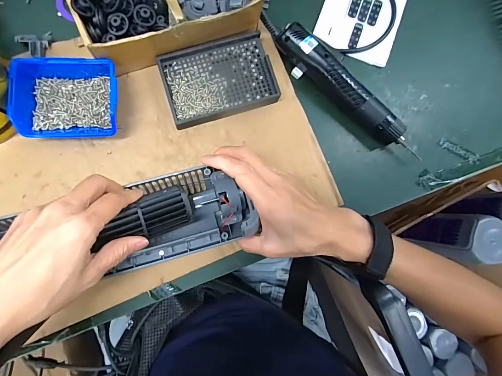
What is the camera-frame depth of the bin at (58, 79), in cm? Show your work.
Edges: (7, 98), (117, 98)
True size parallel to the image plane: about 12.7 cm
Size in pixels = 117 - 7 = 110 px
Focal length: about 280 px
Distance from the camera = focal length * true size / size in pixels = 280 * 12.7 / 110 = 32.3 cm
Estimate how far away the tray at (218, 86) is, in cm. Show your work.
Edges: (166, 93), (271, 63)
True size parallel to the image plane: about 13.8 cm
Size in pixels = sqrt((271 - 166)^2 + (93 - 63)^2) = 109 px
Distance from the camera = focal length * true size / size in pixels = 280 * 13.8 / 109 = 35.4 cm
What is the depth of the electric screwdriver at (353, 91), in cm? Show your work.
Edges: (275, 39), (418, 156)
True size parallel to the image plane: about 24.1 cm
Size in pixels = sqrt((418 - 275)^2 + (156 - 39)^2) = 185 px
Distance from the camera = focal length * true size / size in pixels = 280 * 24.1 / 185 = 36.5 cm
